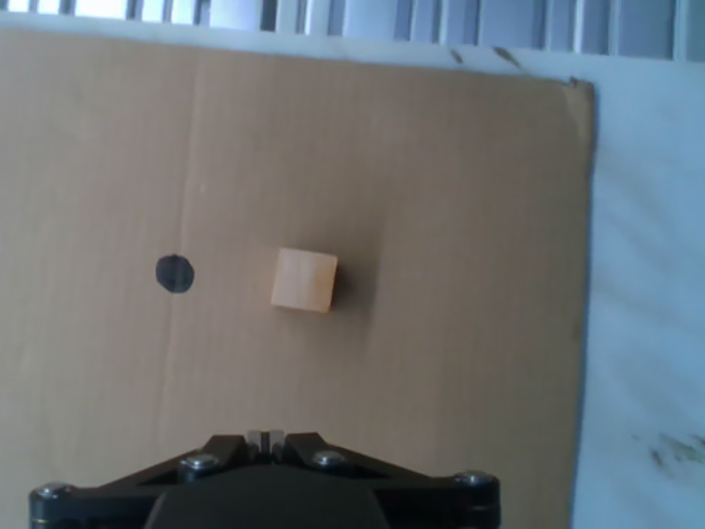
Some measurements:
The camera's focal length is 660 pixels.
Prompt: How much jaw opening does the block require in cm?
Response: I'd put it at 2.9 cm.

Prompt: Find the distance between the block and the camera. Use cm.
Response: About 33.9 cm from the camera.

